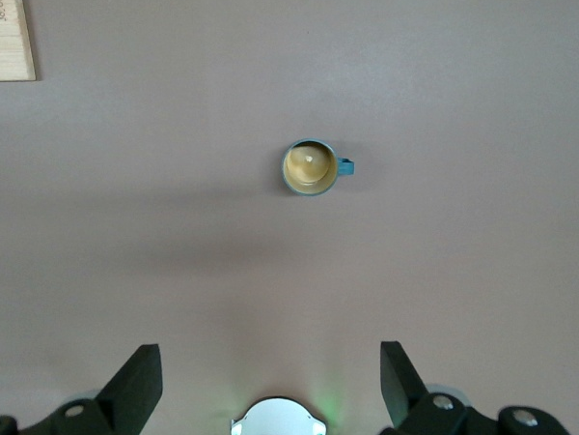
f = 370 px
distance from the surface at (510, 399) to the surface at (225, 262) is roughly 61.0 centimeters
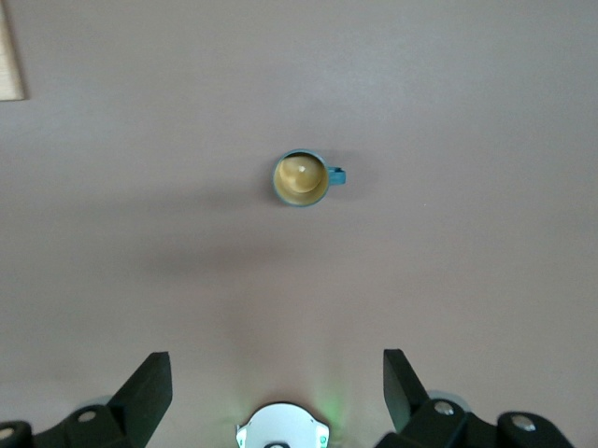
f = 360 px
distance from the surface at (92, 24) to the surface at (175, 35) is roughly 12.7 centimeters
